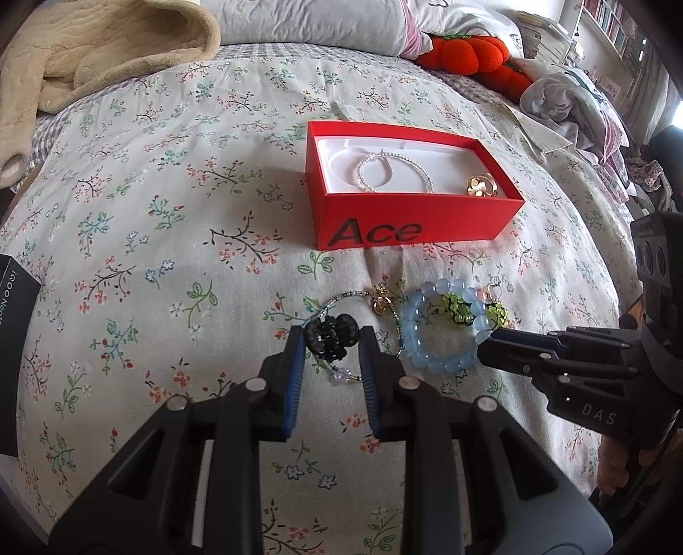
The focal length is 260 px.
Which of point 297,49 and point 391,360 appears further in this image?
point 297,49

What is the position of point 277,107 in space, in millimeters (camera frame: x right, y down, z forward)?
(-77, -237, 329)

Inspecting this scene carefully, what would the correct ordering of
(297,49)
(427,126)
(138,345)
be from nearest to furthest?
(138,345) → (427,126) → (297,49)

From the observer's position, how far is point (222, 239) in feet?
0.584

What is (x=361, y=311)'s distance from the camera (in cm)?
17.3

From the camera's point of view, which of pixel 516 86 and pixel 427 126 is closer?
pixel 427 126

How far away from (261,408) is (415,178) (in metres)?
0.197

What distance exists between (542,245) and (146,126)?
565 millimetres

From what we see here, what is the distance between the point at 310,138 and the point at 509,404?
0.247 m

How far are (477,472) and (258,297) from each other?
0.152 metres

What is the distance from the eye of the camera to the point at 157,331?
0.138 m

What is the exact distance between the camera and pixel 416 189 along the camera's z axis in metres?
0.192

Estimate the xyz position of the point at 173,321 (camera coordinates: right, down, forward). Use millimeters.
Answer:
(-100, 33, 144)

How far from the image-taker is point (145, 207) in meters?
0.187

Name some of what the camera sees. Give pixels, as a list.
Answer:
- beige blanket [86, 56]
- thin beaded bracelet [363, 299]
- black box [15, 341]
- orange plush [469, 53]
- pearl bracelet [386, 170]

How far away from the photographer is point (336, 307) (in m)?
0.172

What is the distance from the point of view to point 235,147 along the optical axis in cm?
24.6

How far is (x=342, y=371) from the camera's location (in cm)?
14.8
